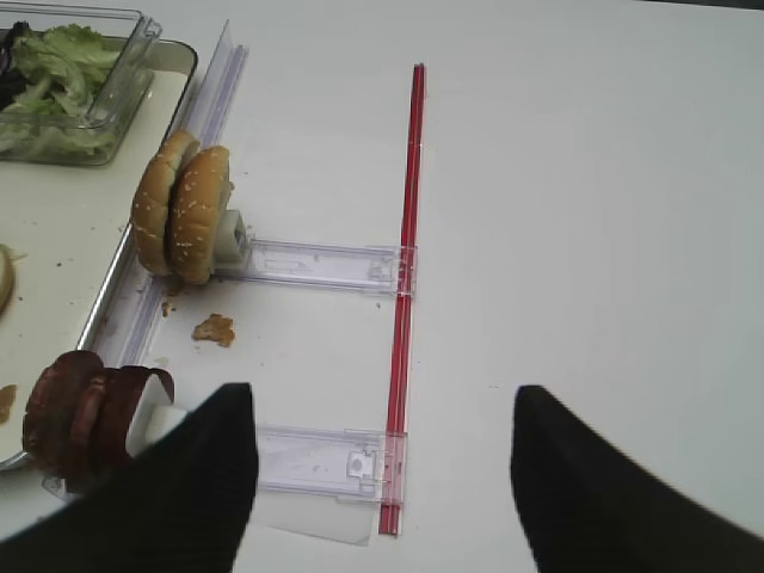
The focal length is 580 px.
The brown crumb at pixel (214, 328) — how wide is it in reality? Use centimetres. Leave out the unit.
2.5
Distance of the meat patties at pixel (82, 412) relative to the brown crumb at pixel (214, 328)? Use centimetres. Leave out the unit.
10.4
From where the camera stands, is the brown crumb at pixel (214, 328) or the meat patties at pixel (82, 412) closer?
meat patties
